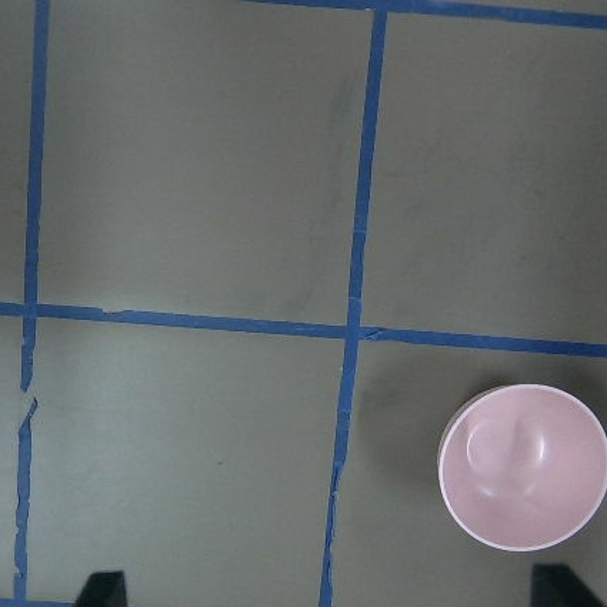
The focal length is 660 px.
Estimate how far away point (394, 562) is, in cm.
52.4
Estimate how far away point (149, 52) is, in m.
0.474
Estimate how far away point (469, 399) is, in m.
0.510
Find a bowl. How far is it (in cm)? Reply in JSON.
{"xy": [524, 463], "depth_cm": 51.2}
